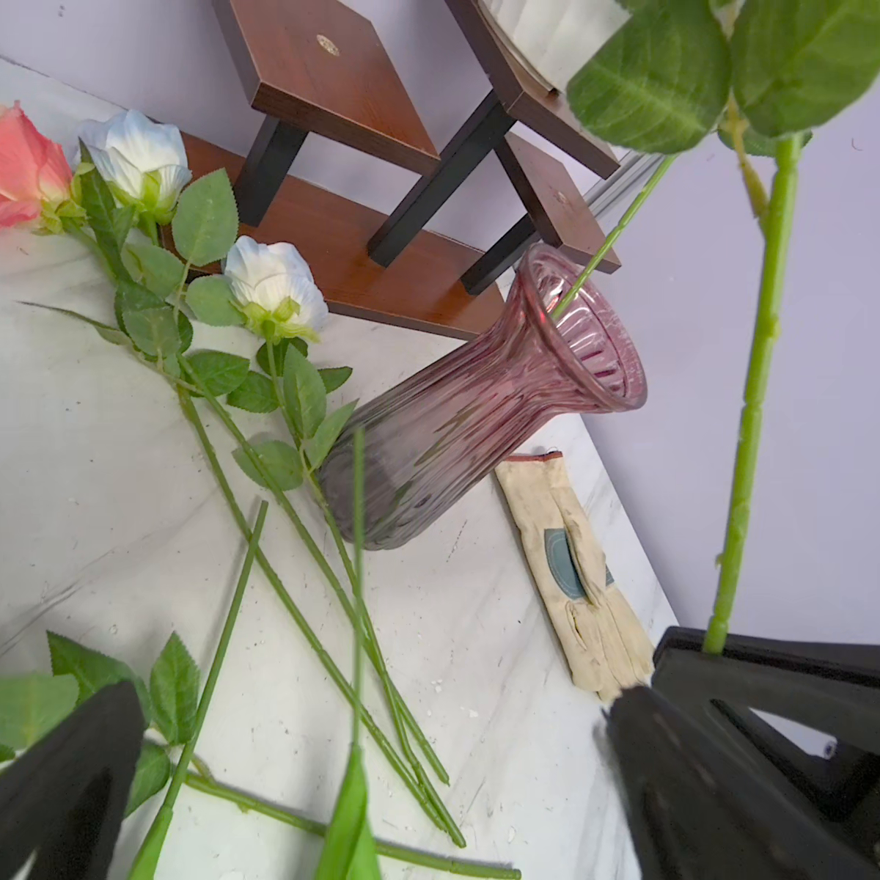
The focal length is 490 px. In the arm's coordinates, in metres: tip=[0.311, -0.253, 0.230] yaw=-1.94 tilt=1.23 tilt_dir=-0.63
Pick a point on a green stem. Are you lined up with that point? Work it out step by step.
Green stem: at (787, 151)
Spot straight below the gripper: (114, 799)
Offset right in the picture ≈ 0.022 m
Offset up in the picture ≈ 0.075 m
Picture right, in the arm's axes = (cos(yaw), sin(yaw)) = (cos(-1.94), sin(-1.94)) = (-0.361, -0.933)
Picture up, in the arm's axes = (-sin(yaw), cos(yaw)) = (0.933, -0.361)
Move = offset right · picture right + offset up · picture up = 0.022 · (-0.361, -0.933) + 0.075 · (0.933, -0.361) = (0.062, -0.048) m
Goal = tip + move = (0.311, -0.253) + (0.062, -0.048) = (0.373, -0.301) m
Length of the move = √(0.062² + (-0.048)²) = 0.078 m
Lined up (within 0.02 m)? 0.078 ≥ 0.02, so no
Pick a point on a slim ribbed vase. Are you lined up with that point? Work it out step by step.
Slim ribbed vase: at (465, 411)
Spot straight below the gripper: (114, 799)
Offset right in the picture ≈ 0.102 m
Offset up in the picture ≈ 0.169 m
Picture right, in the arm's axes = (cos(yaw), sin(yaw)) = (cos(-1.94), sin(-1.94)) = (-0.361, -0.933)
Picture up, in the arm's axes = (-sin(yaw), cos(yaw)) = (0.933, -0.361)
Move = offset right · picture right + offset up · picture up = 0.102 · (-0.361, -0.933) + 0.169 · (0.933, -0.361) = (0.121, -0.156) m
Goal = tip + move = (0.311, -0.253) + (0.121, -0.156) = (0.432, -0.409) m
Length of the move = √(0.121² + (-0.156)²) = 0.197 m
Lined up (within 0.02 m)? 0.197 ≥ 0.02, so no
